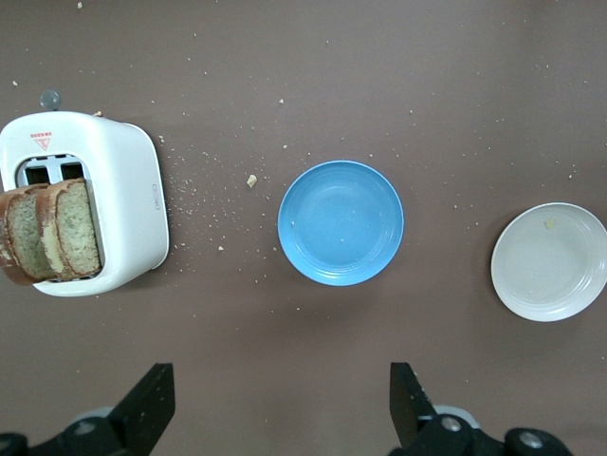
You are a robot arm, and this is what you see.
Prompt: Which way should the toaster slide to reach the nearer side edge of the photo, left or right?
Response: left

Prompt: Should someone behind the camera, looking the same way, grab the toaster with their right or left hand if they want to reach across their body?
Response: right

